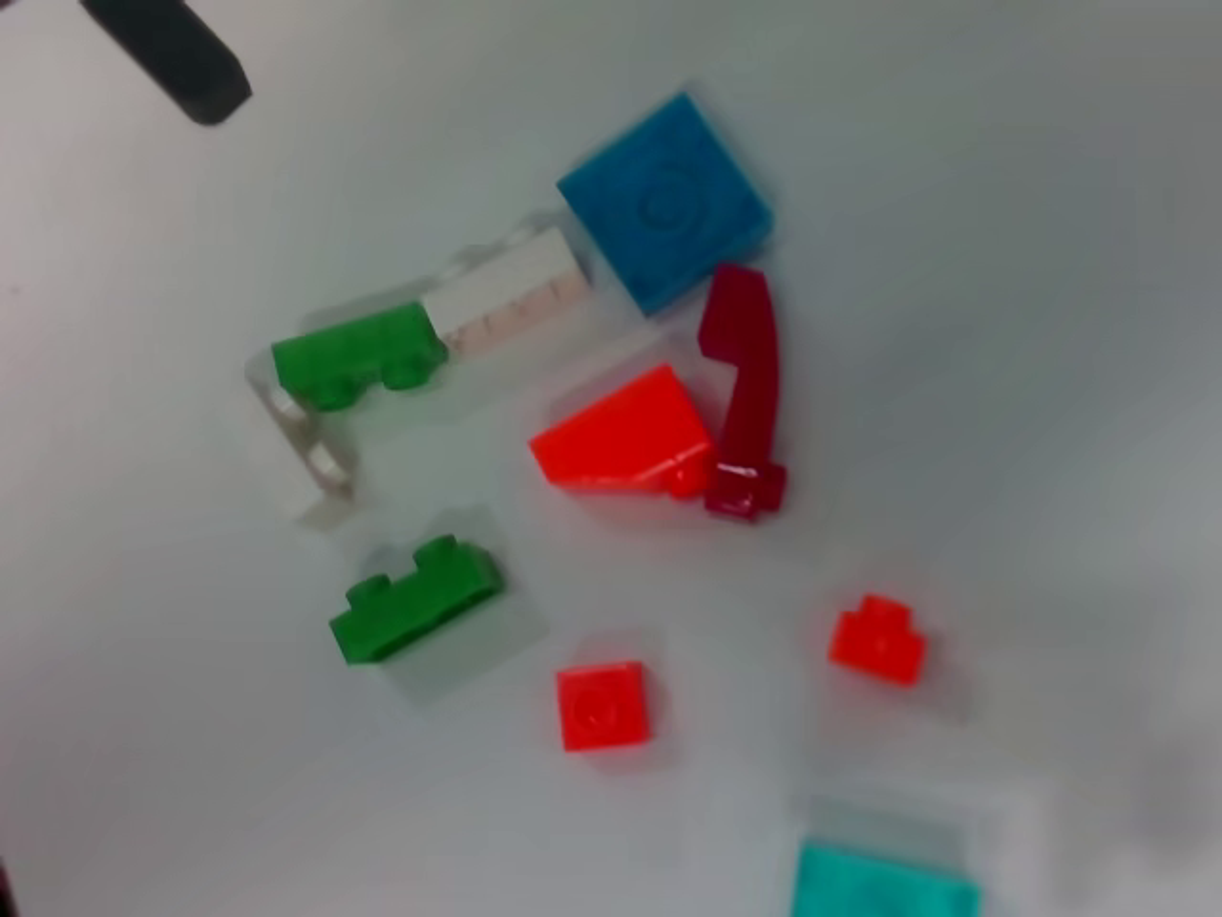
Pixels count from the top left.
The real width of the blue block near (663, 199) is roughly 0.031 m.
